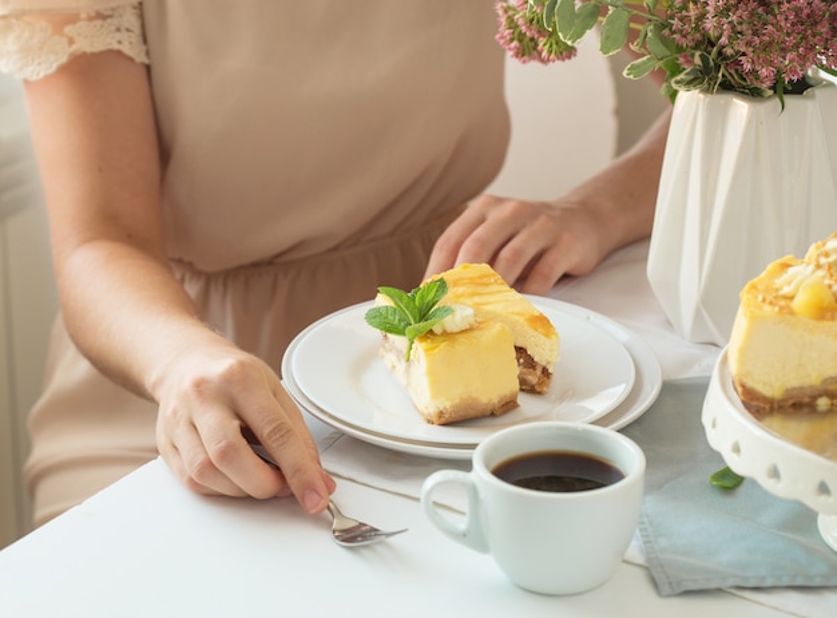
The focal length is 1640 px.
> in the picture how much farther away the slice of cheesecake located at (457,372) is than the white coffee cup located at (547,518)
16 centimetres
> in the picture how much farther away the spot at (257,39) is than the fork located at (340,521)
40 centimetres
> in the picture how much farther away the spot at (76,257) is than the white plate located at (461,439)
26 centimetres
> Give me the depth of the spot at (675,416).
100 centimetres
